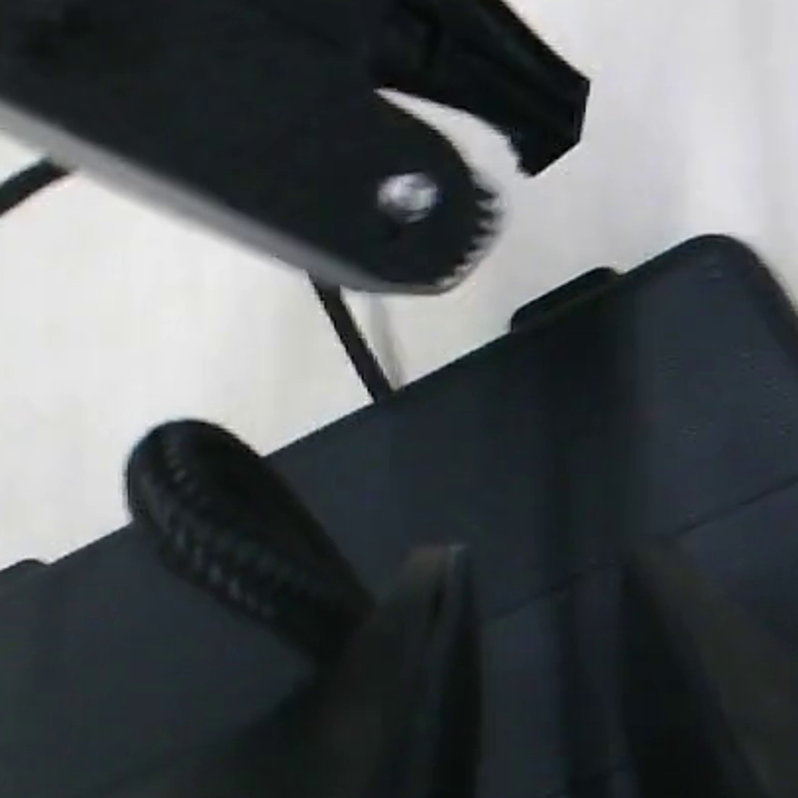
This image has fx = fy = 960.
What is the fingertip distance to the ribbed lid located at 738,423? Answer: 4.2 inches
